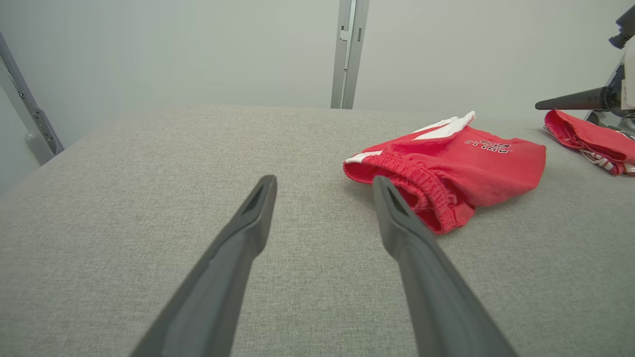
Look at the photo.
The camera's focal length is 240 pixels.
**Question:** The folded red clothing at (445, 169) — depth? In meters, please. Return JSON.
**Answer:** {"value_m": 0.242}

